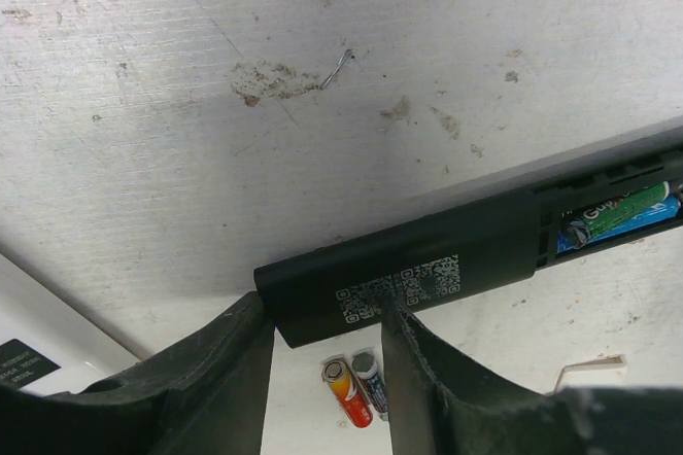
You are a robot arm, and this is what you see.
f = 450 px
How far must the arm move sideways so the gripper is aligned with the green battery @ (602, 216) in inches? right: 3
How far does the hand have to reach forward to get level with the blue battery @ (666, 208) in inches? 1
